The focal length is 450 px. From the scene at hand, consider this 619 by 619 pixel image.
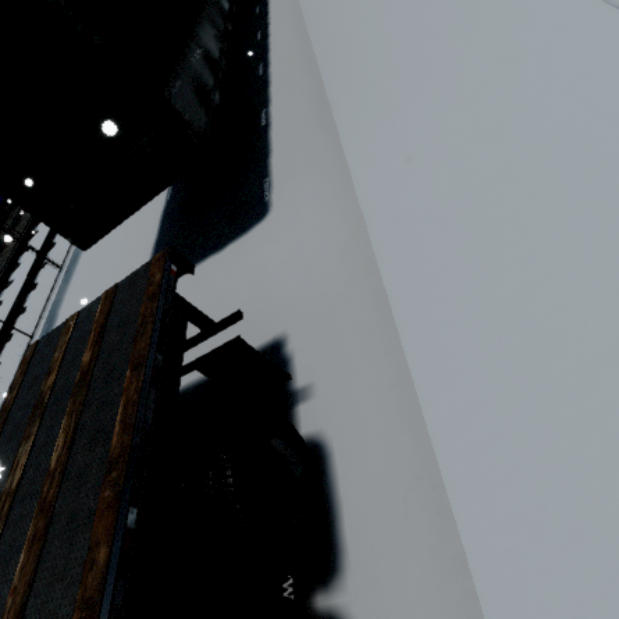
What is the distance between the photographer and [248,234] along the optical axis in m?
6.41

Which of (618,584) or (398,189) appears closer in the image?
(618,584)

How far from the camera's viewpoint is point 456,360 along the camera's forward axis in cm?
286

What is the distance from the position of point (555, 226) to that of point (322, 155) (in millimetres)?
4043

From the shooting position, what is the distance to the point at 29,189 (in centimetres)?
579

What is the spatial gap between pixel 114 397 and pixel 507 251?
2811 mm

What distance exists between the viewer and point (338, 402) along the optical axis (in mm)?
3804

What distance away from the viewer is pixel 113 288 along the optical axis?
3.86m

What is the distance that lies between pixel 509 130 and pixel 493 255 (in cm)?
130

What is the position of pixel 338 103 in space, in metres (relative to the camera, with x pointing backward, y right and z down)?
(-5.91, 0.36, -2.66)

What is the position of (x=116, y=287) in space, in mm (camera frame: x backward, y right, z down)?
(-3843, -1710, -192)

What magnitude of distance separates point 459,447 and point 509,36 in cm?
407

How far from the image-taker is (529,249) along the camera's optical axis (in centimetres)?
303

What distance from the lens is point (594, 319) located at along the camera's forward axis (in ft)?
8.33

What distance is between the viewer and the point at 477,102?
422 cm

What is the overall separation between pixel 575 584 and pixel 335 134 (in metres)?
5.95

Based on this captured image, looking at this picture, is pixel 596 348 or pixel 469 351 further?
pixel 469 351

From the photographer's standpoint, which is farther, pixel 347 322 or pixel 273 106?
pixel 273 106

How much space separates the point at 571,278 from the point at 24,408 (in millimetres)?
4180

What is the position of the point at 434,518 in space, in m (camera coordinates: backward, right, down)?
(-2.85, 0.80, 1.34)

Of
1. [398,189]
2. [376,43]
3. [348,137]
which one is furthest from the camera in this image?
[376,43]

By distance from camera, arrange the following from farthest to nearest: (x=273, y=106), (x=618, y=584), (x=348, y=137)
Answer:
(x=273, y=106)
(x=348, y=137)
(x=618, y=584)

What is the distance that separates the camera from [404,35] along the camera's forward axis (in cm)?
588
